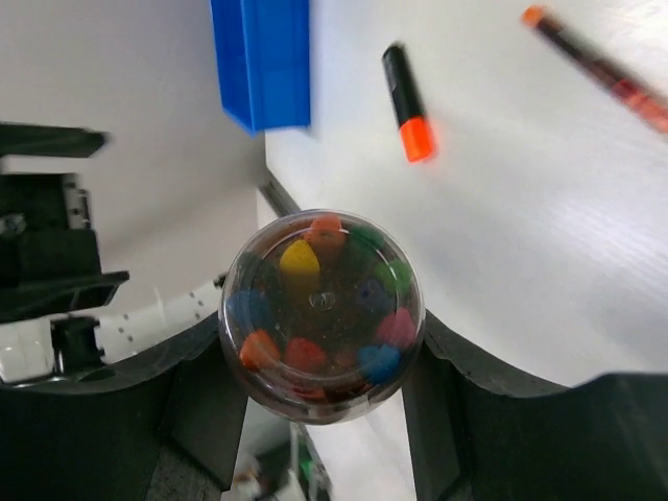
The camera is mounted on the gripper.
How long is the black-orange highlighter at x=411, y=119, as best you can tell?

Looks like 4.2 inches.

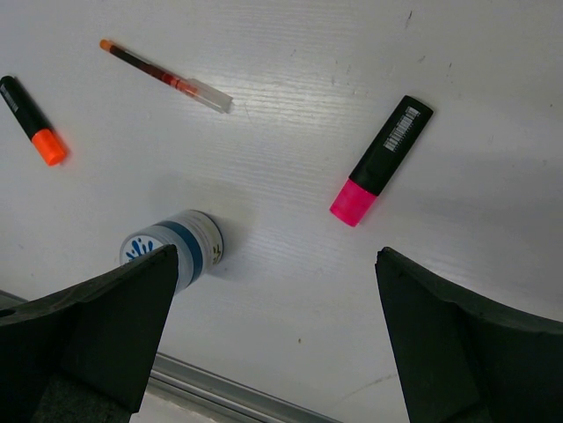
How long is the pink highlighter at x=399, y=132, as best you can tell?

Looks like 4.1 inches.

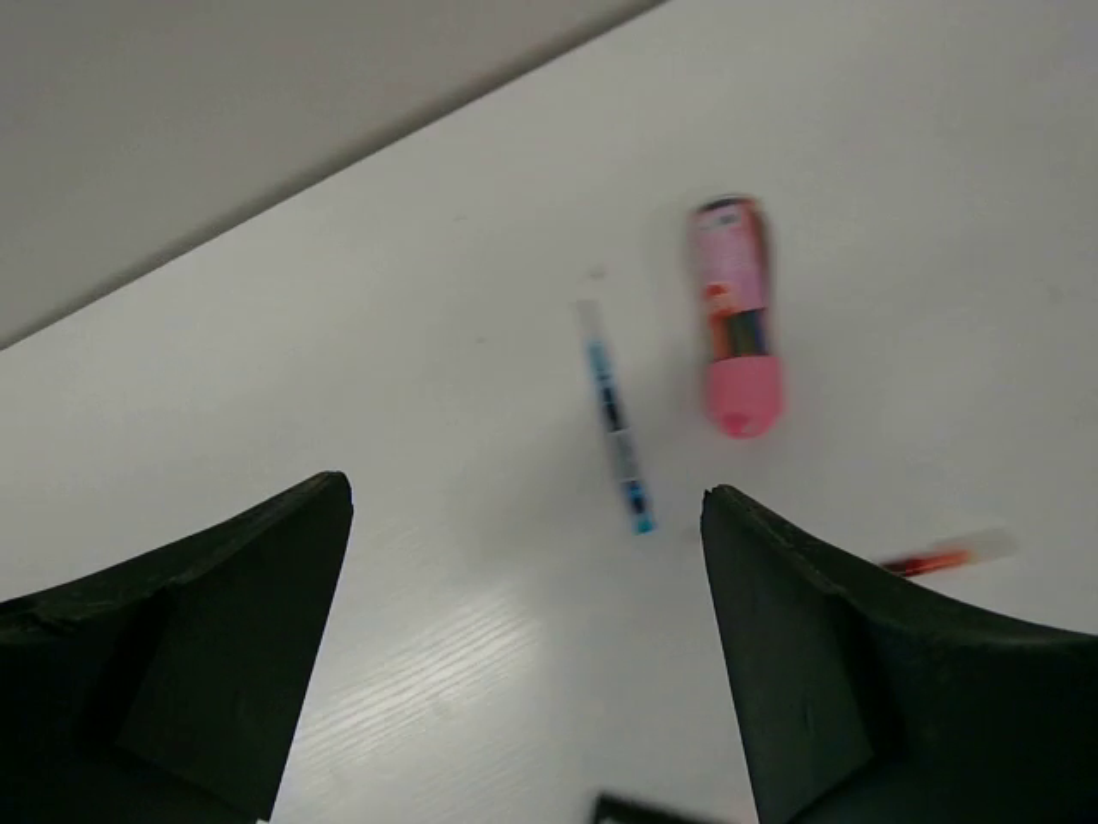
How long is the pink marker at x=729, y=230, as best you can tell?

Looks like 5.5 inches.

